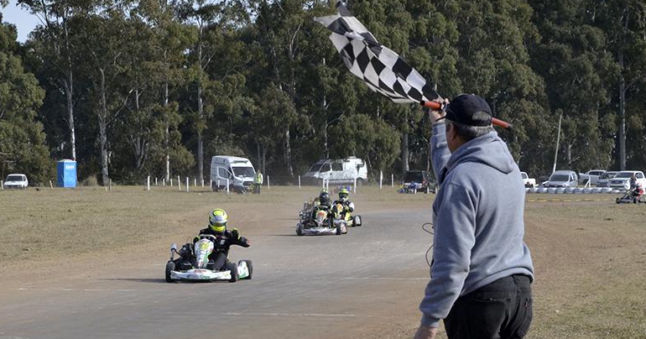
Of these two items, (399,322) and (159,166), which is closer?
(399,322)

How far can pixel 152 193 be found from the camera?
59450 millimetres

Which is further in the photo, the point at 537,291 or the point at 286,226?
the point at 286,226

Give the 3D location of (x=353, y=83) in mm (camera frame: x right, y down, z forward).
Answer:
(2147, -6029, 75120)

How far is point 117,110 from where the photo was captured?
74634mm

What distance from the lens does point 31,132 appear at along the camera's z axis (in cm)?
7335

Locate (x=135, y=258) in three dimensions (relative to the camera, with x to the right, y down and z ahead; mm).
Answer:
(-3973, 1893, 22721)

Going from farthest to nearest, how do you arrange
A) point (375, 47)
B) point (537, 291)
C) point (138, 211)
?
point (138, 211) → point (537, 291) → point (375, 47)

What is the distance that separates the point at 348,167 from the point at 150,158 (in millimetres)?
13998

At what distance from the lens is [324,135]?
77002mm

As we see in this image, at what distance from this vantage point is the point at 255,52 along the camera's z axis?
7609 cm

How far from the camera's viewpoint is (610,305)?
42.3 feet

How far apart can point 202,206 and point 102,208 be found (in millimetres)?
5328

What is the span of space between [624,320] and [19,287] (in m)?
9.57

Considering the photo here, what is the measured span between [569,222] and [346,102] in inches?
1671

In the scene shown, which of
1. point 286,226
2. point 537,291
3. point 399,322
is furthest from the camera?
point 286,226

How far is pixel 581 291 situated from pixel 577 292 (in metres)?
0.13

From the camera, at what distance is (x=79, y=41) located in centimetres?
7177

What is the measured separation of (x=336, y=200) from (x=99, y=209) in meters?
13.3

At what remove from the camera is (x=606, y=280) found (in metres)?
16.3

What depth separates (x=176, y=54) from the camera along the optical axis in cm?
7393

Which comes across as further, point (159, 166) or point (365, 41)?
point (159, 166)

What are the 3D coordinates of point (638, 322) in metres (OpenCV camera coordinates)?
(3.34, 1.62, 11.33)
